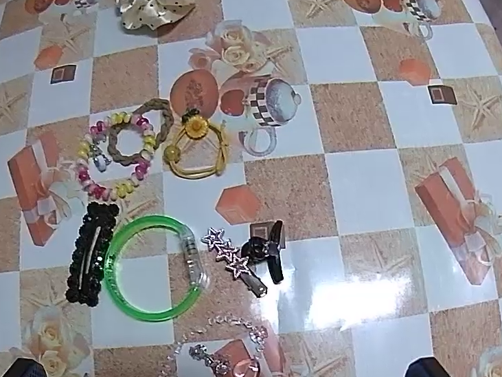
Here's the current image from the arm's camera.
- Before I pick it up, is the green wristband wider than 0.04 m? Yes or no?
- Yes.
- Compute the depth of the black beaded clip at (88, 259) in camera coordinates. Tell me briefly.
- Maybe 0.313 m.
